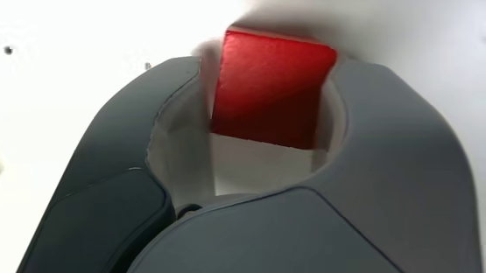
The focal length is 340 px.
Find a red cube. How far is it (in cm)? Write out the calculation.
Position in the image: (271, 87)
Edge pixels: (263, 141), (282, 36)
Size in the image = √((282 − 263)² + (141 − 36)²) = 107 px
Physical size ≈ 3.8 cm
Distance from the camera = focal length × physical size ÷ size in the image = 340 × 3.8 ÷ 107 = 12.1 cm
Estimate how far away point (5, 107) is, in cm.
18.3
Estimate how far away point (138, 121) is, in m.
0.089
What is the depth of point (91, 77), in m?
0.173
